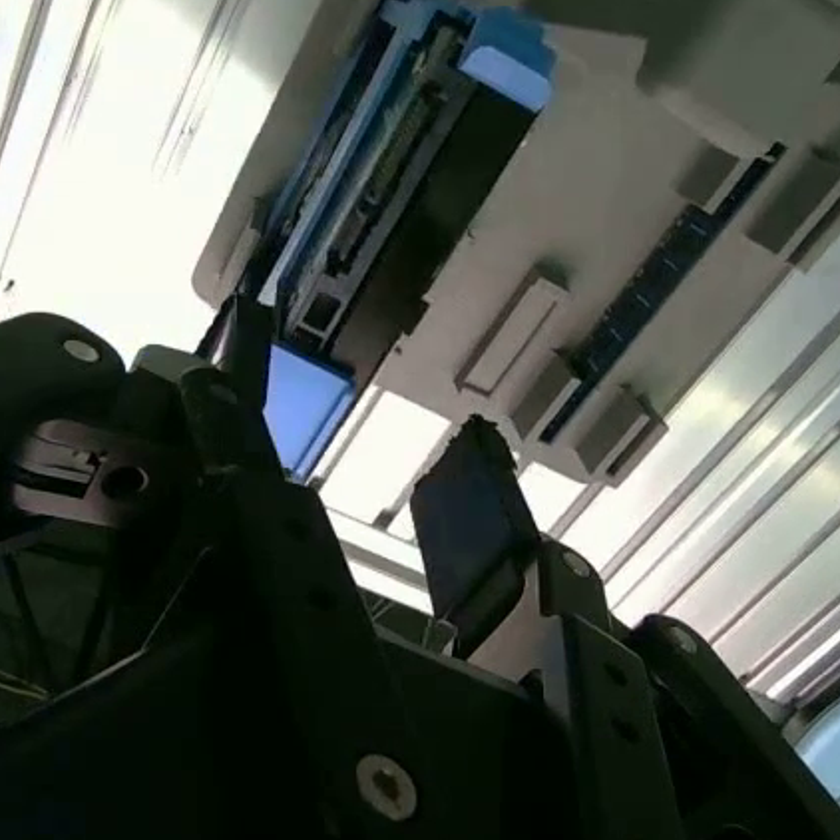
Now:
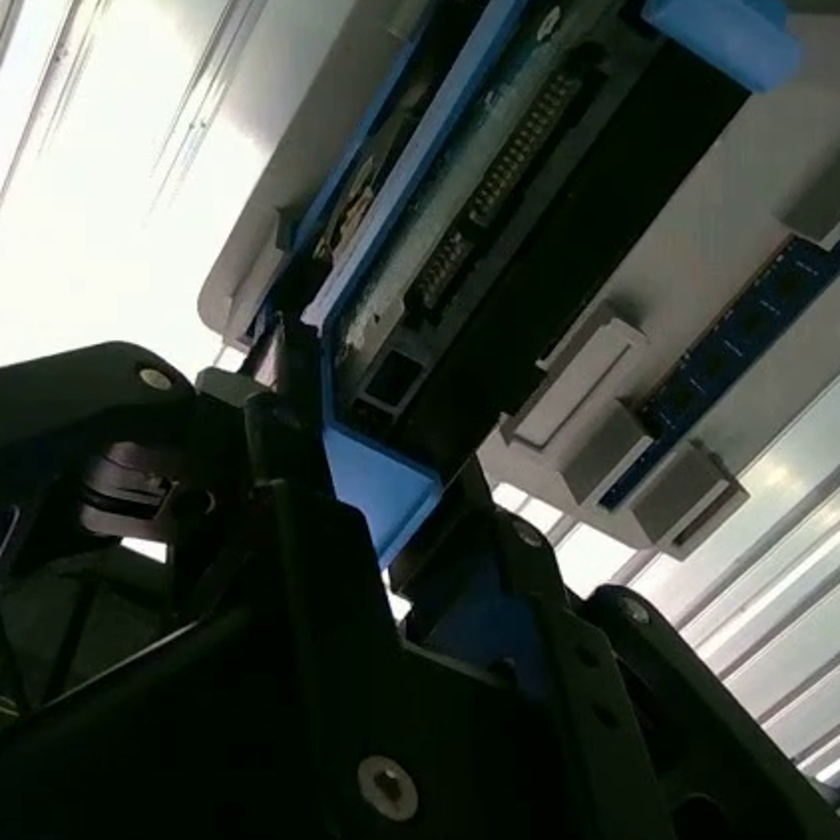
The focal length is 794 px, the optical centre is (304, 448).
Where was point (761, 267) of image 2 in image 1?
[665, 231]
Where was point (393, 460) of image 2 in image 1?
[314, 364]
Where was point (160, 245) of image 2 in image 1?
[158, 233]
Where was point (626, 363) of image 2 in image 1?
[554, 317]
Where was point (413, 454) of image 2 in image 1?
[330, 361]
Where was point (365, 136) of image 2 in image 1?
[321, 133]
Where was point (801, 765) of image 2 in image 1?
[751, 681]
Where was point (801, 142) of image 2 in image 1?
[688, 124]
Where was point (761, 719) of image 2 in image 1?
[711, 639]
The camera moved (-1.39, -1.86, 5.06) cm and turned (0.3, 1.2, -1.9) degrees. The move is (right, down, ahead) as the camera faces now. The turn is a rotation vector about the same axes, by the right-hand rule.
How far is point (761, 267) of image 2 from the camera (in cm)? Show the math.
In image 1: (665, 231)
Lens distortion: small
With the camera's turn undone = (665, 231) rotated by (-0.3, -1.2, 1.9) degrees = (651, 249)
Shift in x = 651 - 761 = -110 px
Pixels from centre = 651 - 304 = 347 px
Depth = (focal length · move right - pixels from centre · move ahead) / shift = (794 · (-1.39) - 347 · 5.06) / (-110) = (-1103.66 - 1755.82) / (-110) = -2859.48 / (-110) = 26.0 cm
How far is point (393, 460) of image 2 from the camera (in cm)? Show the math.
In image 1: (314, 364)
Lens distortion: small
With the camera's turn undone = (314, 364) rotated by (-0.3, -1.2, 1.9) degrees = (300, 368)
Shift in x = 300 - 393 = -93 px
Pixels from centre = 300 - 304 = -4 px
Depth = (focal length · move right - pixels from centre · move ahead) / shift = (794 · (-1.39) - (-4) · 5.06) / (-93) = (-1103.66 - (-20.24)) / (-93) = -1083.42 / (-93) = 11.6 cm
